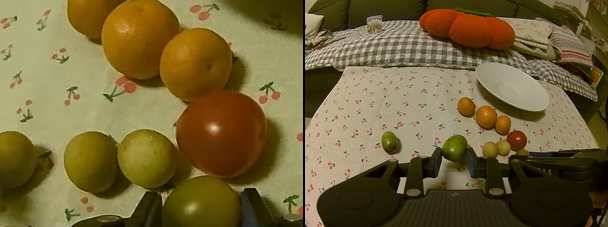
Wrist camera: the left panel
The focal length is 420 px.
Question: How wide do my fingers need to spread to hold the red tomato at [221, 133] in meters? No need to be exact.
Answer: 0.04 meters

